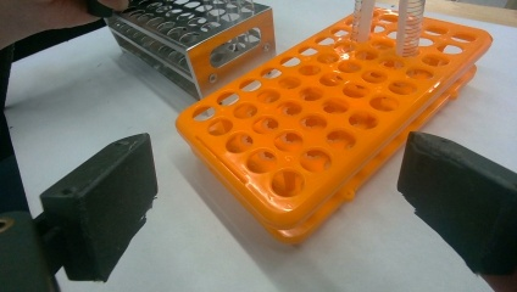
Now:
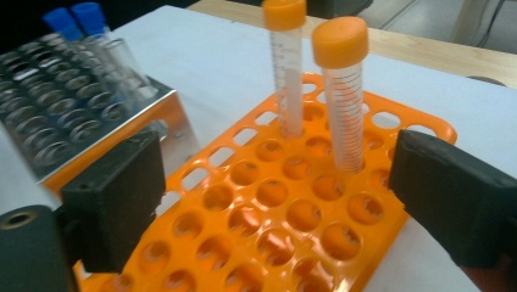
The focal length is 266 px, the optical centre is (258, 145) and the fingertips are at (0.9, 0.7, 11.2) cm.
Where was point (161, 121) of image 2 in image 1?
[258, 29]
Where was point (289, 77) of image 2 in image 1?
out of view
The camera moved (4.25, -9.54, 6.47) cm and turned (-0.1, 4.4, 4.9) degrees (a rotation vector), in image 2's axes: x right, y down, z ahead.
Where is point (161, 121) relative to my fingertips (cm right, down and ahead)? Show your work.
In image 1: (258, 29)
Lens distortion: small
With the camera's turn undone = (258, 29) rotated by (0.1, -4.4, -4.9) degrees = (228, 29)
Disparity in y = 29 - 121 = -92 px
Pixels from centre = 29 - 145 = -116 px
Depth = (focal length * move down - pixels from centre * move ahead) / disparity = (266 * (-9.54) - (-116) * 6.47) / (-92) = (-2537.64 - (-750.52)) / (-92) = -1787.12 / (-92) = 19.4 cm
Right of the camera = (x - centre x) * depth / focal length = (161 - 258) * 19.4 / 266 = -7.1 cm
Down from the camera = (y - centre y) * depth / focal length = (121 - 145) * 19.4 / 266 = -1.8 cm
Offset = (right, down, depth) - fingertips = (-7.1, -1.8, 19.4) - (0.9, 0.7, 11.2) = (-8.0, -2.5, 8.2) cm
Between the fingers? no
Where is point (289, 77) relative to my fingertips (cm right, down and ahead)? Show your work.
In image 1: out of view, so can't triangulate
Depth: about 14.8 cm
Right of the camera = (x - centre x) * depth / focal length = (289 - 258) * 14.8 / 266 = 1.7 cm
Down from the camera = (y - centre y) * depth / focal length = (77 - 145) * 14.8 / 266 = -3.8 cm
Offset = (right, down, depth) - fingertips = (1.7, -3.8, 14.8) - (0.9, 0.7, 11.2) = (0.8, -4.5, 3.6) cm
Between the fingers? no
